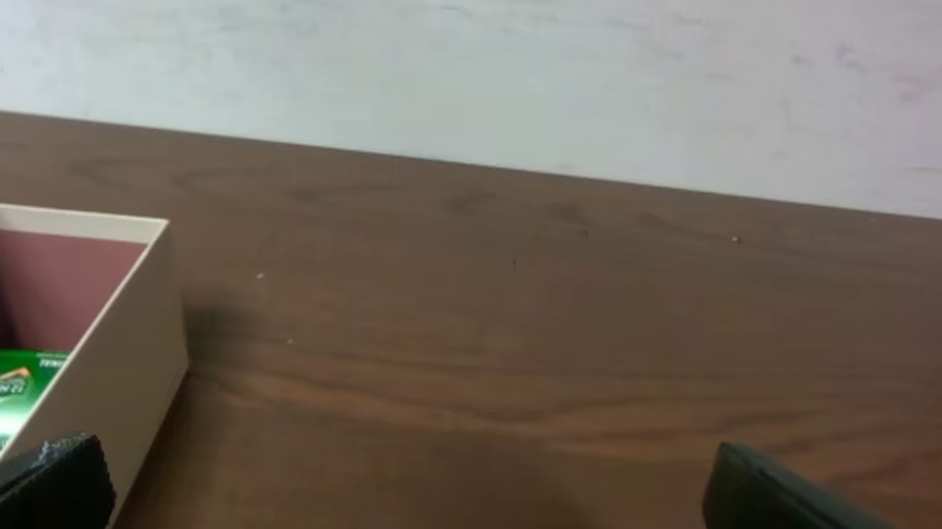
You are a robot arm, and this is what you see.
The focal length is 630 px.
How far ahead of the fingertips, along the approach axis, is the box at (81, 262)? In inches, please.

7.8 inches ahead.

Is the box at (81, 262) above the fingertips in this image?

Yes.

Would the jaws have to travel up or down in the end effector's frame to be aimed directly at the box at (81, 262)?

It's down.

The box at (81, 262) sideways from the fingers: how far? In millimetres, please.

That's 154 millimetres left.

